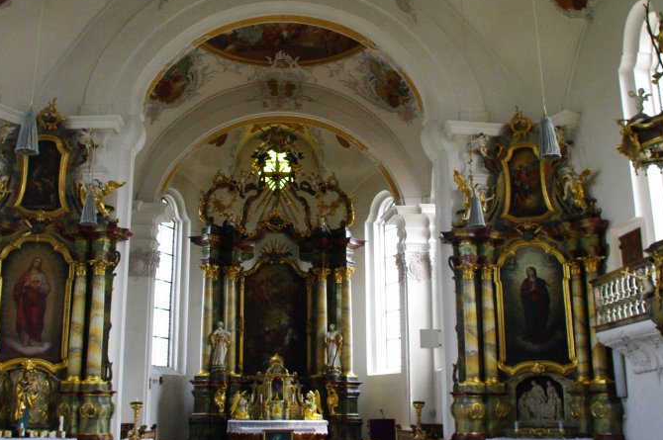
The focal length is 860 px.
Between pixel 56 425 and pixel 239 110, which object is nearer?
pixel 56 425

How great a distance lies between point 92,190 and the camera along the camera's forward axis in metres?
13.9

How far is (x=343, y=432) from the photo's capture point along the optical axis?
2200 cm

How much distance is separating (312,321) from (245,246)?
9.09ft

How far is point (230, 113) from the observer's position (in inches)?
835

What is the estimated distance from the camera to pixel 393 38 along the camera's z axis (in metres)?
16.0

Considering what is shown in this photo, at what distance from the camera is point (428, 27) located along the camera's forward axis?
15.9m

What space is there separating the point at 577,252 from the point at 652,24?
3858mm

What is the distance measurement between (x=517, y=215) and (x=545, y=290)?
1357 mm

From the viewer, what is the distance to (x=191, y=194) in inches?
958

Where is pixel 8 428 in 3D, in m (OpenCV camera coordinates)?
(-5.03, 3.25, 13.33)

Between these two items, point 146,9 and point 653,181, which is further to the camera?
point 146,9

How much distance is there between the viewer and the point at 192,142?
20915 mm

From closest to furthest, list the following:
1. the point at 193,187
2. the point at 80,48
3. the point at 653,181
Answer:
the point at 653,181 → the point at 80,48 → the point at 193,187

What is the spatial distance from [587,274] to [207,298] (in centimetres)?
1164

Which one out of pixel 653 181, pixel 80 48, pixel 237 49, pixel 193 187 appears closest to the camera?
pixel 653 181

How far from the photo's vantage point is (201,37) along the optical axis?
16119 mm

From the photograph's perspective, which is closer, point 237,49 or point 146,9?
point 146,9

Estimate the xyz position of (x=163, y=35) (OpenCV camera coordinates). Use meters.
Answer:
(-3.11, -3.43, 15.67)

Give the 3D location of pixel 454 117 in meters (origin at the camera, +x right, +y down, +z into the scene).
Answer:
(2.23, -1.87, 15.57)

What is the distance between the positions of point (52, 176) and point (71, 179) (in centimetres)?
32

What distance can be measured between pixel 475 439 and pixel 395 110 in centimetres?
903

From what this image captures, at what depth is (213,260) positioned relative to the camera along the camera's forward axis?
76.3 ft
